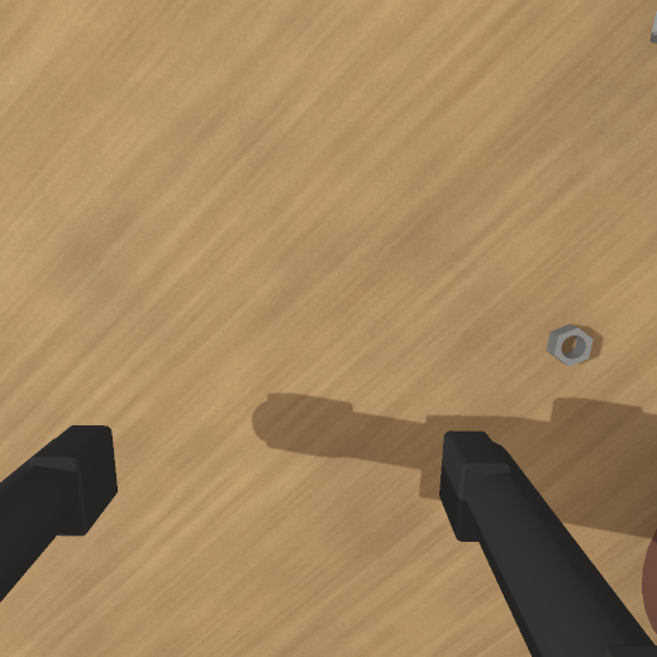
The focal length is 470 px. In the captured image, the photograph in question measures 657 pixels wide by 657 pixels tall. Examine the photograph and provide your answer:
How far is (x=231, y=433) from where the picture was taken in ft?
0.459

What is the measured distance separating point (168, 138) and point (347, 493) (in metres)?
0.113

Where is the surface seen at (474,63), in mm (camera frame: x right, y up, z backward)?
(37, 67, -119)

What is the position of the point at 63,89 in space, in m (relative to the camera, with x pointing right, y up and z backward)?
(-0.068, 0.061, -0.120)

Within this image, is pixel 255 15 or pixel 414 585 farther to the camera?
pixel 414 585

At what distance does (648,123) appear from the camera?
4.79 inches

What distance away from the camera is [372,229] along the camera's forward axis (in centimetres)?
12.7

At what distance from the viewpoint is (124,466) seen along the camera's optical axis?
5.61 inches

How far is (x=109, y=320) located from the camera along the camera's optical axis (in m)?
0.133

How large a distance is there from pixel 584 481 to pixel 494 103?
4.42 inches

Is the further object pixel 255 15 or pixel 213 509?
pixel 213 509

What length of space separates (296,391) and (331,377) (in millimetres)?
11

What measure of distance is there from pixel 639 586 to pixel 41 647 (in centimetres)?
19.8

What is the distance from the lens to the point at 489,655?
0.514ft

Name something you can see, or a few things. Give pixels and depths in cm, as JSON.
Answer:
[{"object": "nut", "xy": [577, 351], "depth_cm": 13.2}]

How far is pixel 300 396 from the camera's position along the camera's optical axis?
0.451 feet

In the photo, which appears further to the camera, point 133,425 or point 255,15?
point 133,425

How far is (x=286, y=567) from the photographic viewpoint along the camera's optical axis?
150 mm
